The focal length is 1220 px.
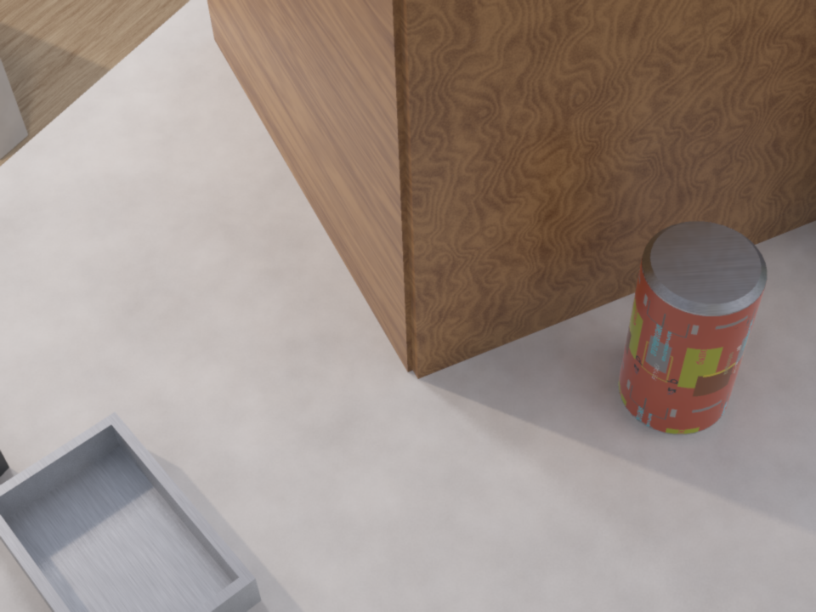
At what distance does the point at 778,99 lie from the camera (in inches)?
27.89

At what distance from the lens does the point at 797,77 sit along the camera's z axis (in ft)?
2.30

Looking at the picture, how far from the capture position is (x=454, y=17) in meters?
0.55

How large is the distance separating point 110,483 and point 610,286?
330mm

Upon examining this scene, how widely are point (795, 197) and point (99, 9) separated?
5.795ft

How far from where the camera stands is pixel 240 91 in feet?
3.04

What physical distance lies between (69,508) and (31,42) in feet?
5.61

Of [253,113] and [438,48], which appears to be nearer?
[438,48]

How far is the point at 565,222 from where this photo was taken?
2.308 ft

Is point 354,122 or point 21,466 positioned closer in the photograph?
point 354,122

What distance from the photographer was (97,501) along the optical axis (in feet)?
2.30

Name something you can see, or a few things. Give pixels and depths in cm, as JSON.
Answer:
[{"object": "can", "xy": [689, 325], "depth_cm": 64.1}]

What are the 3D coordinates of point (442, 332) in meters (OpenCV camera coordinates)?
(0.021, 0.016, 0.730)

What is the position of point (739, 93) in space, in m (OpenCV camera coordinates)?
(0.187, -0.119, 0.688)

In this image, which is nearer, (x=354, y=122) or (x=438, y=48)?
(x=438, y=48)

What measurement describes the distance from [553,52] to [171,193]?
1.174ft

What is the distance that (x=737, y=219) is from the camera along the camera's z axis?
2.572 ft

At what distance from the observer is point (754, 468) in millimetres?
709
